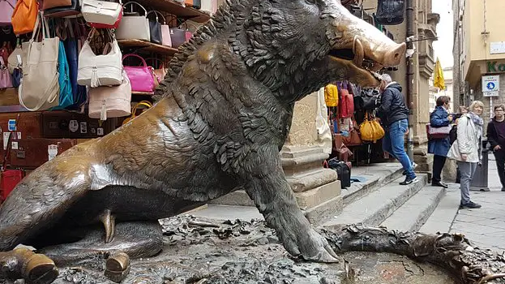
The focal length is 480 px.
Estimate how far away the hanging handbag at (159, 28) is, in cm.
417.6
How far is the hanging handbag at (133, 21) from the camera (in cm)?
393.6
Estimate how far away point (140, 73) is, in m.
3.95
